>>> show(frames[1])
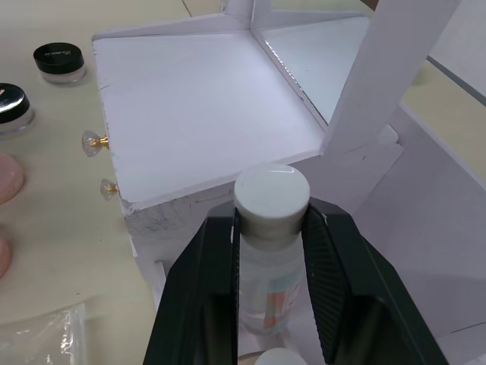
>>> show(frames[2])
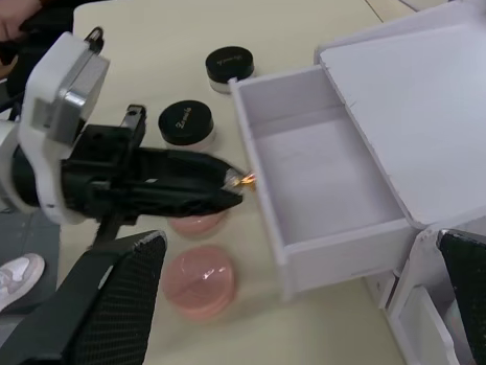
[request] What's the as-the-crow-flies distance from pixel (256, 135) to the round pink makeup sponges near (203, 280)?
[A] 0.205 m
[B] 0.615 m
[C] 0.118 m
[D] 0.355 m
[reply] C
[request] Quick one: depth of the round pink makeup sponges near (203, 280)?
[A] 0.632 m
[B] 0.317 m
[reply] B
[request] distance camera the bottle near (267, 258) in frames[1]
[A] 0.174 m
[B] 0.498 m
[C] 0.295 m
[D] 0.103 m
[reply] D
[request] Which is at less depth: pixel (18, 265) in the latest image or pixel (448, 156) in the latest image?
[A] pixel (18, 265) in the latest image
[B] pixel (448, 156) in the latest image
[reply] B
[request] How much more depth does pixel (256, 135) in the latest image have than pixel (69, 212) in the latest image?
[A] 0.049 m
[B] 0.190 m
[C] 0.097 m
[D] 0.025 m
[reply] A
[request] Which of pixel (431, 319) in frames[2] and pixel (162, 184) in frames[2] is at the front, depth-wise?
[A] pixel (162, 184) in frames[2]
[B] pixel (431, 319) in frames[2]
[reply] B
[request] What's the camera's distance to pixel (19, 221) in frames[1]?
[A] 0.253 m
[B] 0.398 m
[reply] A
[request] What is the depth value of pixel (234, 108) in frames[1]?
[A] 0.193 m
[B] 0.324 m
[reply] A
